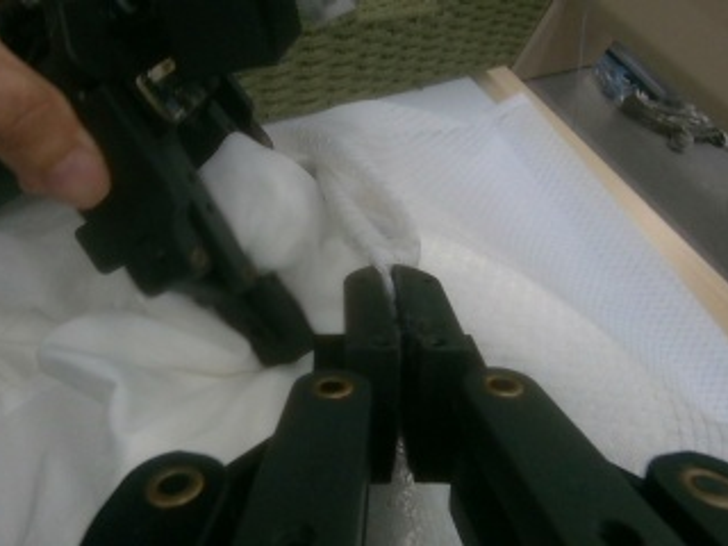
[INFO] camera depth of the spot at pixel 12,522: 7.7 inches.
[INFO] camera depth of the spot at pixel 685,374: 13.5 inches.
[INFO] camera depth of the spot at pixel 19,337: 9.1 inches.
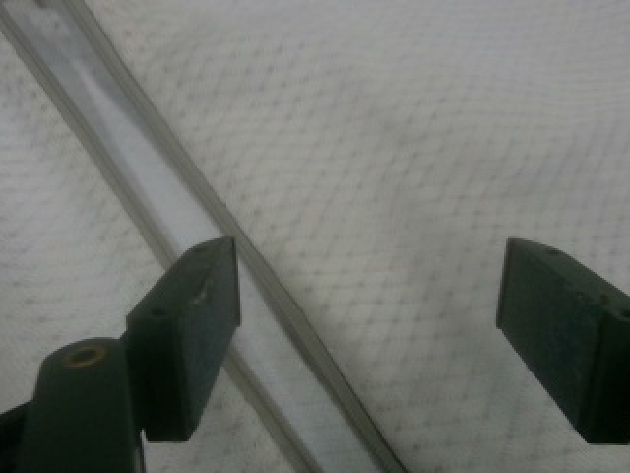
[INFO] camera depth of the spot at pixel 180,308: 2.8 inches.
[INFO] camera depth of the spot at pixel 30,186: 6.0 inches.
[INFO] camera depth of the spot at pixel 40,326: 5.3 inches.
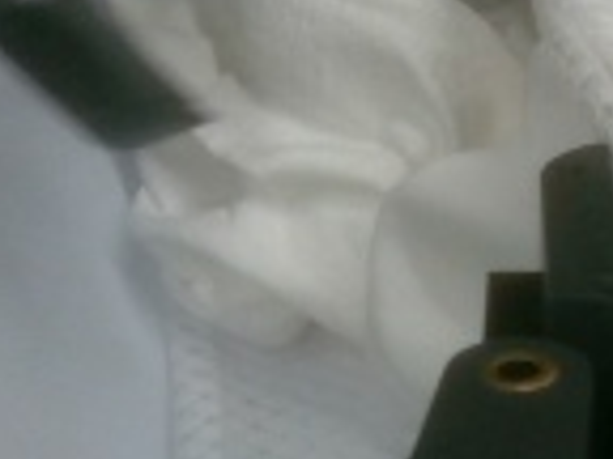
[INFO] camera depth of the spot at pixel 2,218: 11.2 inches.
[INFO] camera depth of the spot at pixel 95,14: 7.4 inches.
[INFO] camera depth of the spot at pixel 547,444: 2.5 inches.
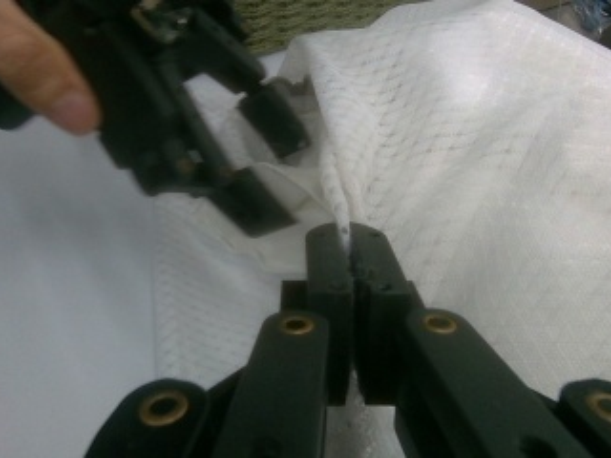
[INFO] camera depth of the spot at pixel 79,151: 10.2 inches.
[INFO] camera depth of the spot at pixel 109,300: 8.6 inches.
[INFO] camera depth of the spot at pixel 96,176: 10.0 inches.
